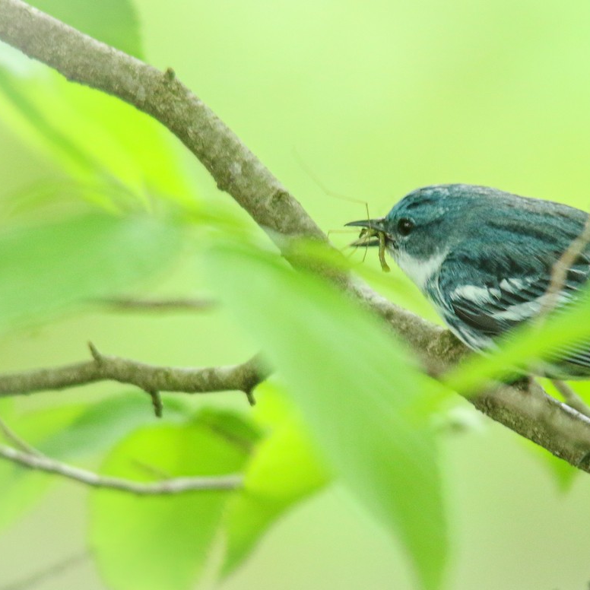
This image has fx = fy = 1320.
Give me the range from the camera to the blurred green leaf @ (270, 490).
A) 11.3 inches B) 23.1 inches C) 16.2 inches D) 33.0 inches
A
